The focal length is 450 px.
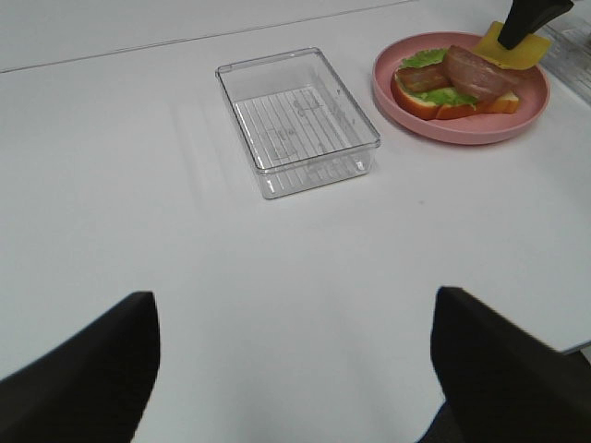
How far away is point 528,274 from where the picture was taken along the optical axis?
0.414m

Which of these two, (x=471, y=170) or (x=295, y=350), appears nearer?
(x=295, y=350)

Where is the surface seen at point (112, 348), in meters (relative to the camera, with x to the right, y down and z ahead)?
(-0.036, 0.030, 0.092)

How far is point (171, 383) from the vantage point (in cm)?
35.4

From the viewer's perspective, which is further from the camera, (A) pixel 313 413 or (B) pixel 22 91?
(B) pixel 22 91

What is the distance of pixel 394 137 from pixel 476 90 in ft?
0.358

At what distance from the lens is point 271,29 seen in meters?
0.703

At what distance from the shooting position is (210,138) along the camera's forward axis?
1.772 ft

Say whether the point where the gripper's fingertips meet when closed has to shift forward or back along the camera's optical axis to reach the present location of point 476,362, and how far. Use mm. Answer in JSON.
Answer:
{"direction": "back", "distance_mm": 24}

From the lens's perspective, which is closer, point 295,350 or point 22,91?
point 295,350

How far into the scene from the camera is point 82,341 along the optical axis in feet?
0.297

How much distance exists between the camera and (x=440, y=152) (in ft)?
1.709

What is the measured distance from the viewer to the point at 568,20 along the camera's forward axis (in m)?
0.693

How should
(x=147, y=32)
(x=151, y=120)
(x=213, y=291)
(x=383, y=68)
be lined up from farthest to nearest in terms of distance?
1. (x=147, y=32)
2. (x=383, y=68)
3. (x=151, y=120)
4. (x=213, y=291)

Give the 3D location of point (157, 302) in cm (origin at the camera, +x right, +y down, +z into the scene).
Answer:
(-11.9, 8.8, 40.0)

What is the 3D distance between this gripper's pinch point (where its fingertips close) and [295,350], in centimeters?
26.4

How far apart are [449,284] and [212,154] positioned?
288 millimetres

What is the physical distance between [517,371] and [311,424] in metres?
0.286

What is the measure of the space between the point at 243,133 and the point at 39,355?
27.3 cm

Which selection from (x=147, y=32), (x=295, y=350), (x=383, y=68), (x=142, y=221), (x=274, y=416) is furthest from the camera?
(x=147, y=32)

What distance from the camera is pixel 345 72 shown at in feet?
2.055

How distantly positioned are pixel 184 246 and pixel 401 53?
0.394 metres

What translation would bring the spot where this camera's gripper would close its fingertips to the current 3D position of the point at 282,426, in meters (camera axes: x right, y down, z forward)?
(-0.009, 0.131, 0.212)

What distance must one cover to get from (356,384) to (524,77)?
17.31 inches

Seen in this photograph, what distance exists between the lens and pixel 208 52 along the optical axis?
0.663 metres

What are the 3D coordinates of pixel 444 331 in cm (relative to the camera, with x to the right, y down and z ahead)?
(3.7, 3.2, 11.2)

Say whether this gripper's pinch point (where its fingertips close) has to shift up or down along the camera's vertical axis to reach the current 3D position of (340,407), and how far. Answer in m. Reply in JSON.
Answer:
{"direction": "down", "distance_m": 0.121}
